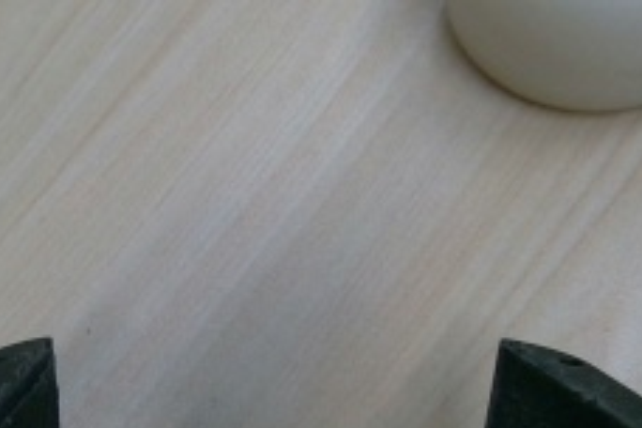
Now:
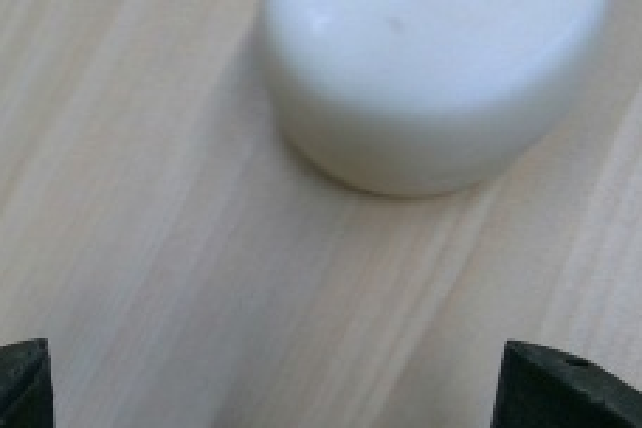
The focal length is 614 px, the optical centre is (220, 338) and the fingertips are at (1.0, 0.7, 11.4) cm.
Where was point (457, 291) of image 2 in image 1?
[597, 230]
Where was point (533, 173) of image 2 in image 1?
out of view
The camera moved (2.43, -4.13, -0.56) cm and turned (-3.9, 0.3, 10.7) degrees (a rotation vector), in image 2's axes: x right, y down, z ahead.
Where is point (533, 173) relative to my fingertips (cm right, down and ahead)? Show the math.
Same point in image 1: out of view, so can't triangulate
Depth ≈ 13.5 cm
Right of the camera = (x − centre x) × depth ÷ focal length = (533 − 220) × 13.5 ÷ 614 = 6.9 cm
Down from the camera = (y − centre y) × depth ÷ focal length = (173 − 338) × 13.5 ÷ 614 = -3.6 cm
From the fingertips = (right, down, depth) − fingertips = (6.9, -3.6, 13.5) − (1.0, 0.7, 11.4) = (5.9, -4.3, 2.1) cm
Between the fingers? no
